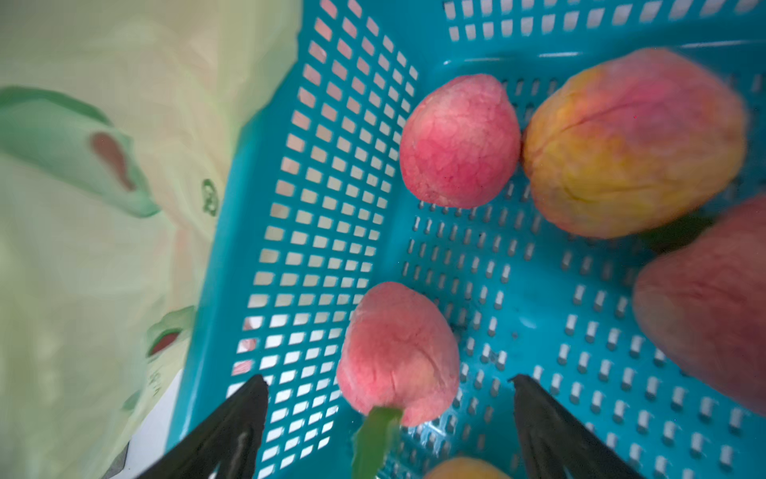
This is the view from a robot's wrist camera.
(1) For the fingertips to meet the basket at x=332, y=207, what sideways, vertical and forward/back shift is required? (Unit: meters)
Solution: left 0.032; up 0.034; forward 0.082
(2) Along the gripper's pointing direction, how far is the fingertip plane from the pink peach at x=397, y=353? (Unit: meters) Number only.
Solution: 0.027
(3) Relative to my fingertips, how far to the side is the pink peach at x=397, y=353? (Unit: meters)
Solution: right 0.005
